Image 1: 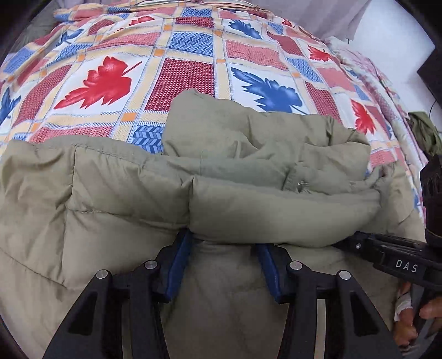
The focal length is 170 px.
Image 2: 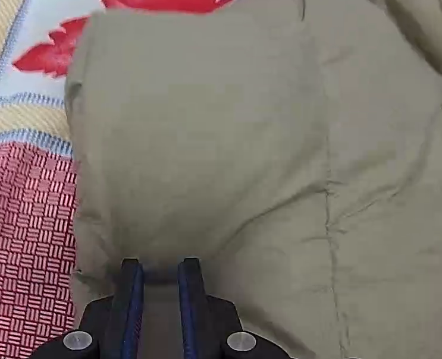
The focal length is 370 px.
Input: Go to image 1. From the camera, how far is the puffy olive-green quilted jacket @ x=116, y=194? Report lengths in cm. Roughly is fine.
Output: Around 9 cm
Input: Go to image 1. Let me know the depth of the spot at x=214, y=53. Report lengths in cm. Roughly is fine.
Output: Around 27 cm
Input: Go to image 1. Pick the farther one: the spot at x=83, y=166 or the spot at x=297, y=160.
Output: The spot at x=297, y=160
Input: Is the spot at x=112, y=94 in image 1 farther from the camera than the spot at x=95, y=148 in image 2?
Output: Yes
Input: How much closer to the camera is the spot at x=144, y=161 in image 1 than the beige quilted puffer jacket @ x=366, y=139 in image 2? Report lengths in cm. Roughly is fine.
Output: 6 cm
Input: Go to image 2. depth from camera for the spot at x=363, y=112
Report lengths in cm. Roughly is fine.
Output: Around 16 cm
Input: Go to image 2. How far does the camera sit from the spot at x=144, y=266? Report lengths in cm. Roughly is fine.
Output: Around 12 cm
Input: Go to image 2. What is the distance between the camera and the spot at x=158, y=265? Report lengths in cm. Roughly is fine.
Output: Around 12 cm
